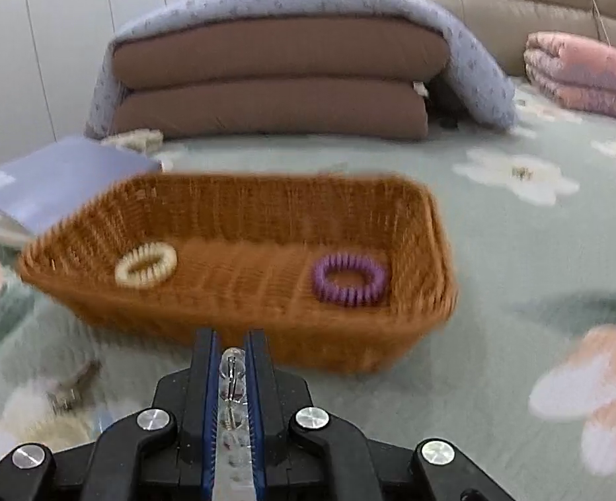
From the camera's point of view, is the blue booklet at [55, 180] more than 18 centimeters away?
yes
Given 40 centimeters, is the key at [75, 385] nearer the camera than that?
yes
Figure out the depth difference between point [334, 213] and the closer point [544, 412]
15 centimeters.
